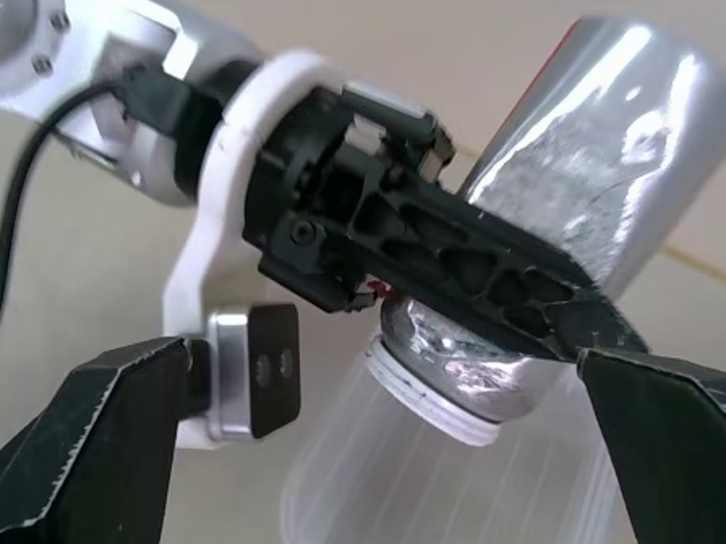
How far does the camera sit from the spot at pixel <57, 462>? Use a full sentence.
The spot at pixel <57, 462> is at a depth of 0.060 metres.
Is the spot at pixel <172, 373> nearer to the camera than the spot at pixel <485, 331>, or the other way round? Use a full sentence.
When the spot at pixel <485, 331> and the spot at pixel <172, 373> are compared by distance to the camera, the closer is the spot at pixel <172, 373>.
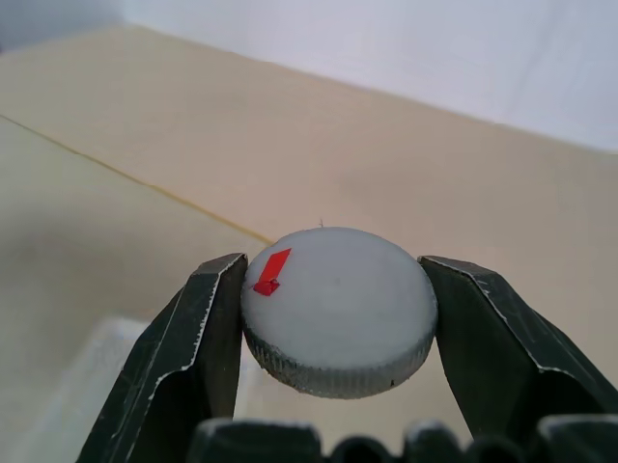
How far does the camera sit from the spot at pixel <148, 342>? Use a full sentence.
The spot at pixel <148, 342> is at a depth of 0.064 metres.
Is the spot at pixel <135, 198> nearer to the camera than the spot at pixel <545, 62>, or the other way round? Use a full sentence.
When the spot at pixel <545, 62> and the spot at pixel <135, 198> are compared by distance to the camera, the closer is the spot at pixel <135, 198>.
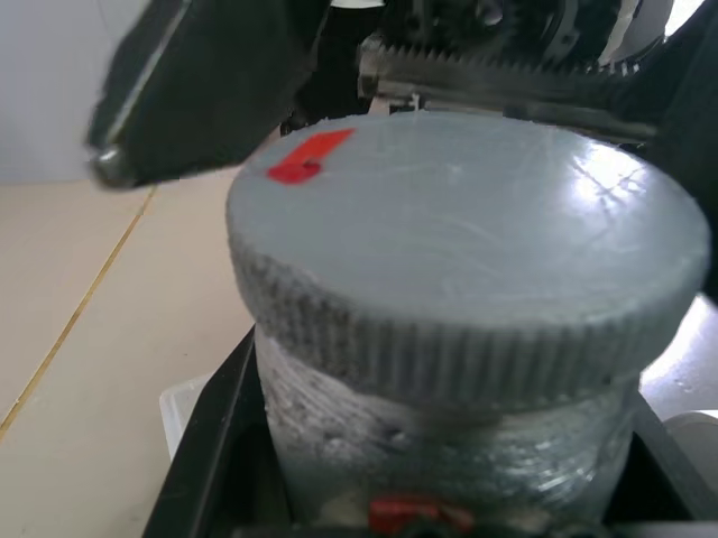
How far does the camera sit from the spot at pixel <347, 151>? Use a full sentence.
The spot at pixel <347, 151> is at a depth of 0.060 metres.
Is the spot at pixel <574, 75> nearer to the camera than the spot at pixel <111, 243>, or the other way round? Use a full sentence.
When the spot at pixel <111, 243> and the spot at pixel <574, 75> are compared by distance to the camera, the closer is the spot at pixel <574, 75>.
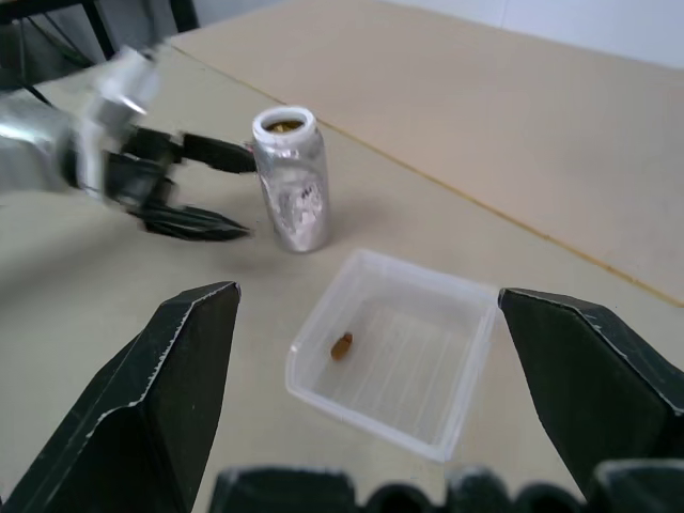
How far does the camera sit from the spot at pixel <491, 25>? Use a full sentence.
The spot at pixel <491, 25> is at a depth of 0.669 metres.
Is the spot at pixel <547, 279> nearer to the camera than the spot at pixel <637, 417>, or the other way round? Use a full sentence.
When the spot at pixel <637, 417> and the spot at pixel <547, 279> are compared by distance to the camera, the closer is the spot at pixel <637, 417>.
